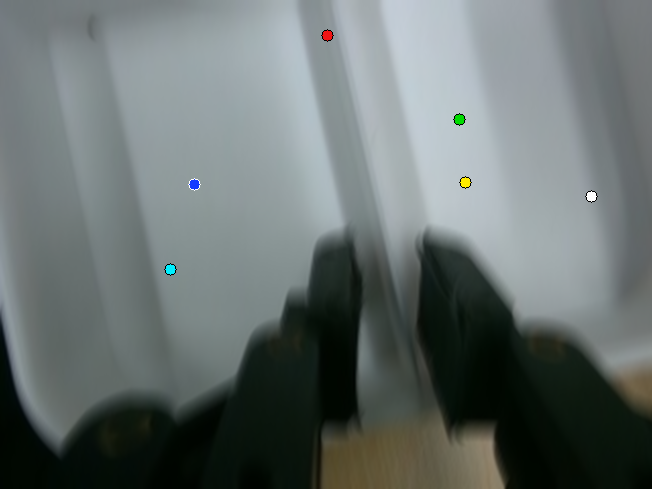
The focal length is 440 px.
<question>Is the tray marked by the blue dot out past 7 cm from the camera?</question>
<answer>yes</answer>
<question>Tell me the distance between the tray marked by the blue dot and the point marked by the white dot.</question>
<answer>12.3 cm</answer>
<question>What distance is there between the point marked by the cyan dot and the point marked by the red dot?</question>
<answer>8.9 cm</answer>
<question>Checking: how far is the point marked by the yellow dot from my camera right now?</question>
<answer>13.2 cm</answer>
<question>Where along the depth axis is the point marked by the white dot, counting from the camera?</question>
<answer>13.5 cm</answer>
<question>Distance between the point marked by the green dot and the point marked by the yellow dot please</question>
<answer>2.2 cm</answer>
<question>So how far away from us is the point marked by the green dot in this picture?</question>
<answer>13.8 cm</answer>
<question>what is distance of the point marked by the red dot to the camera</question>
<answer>13.9 cm</answer>
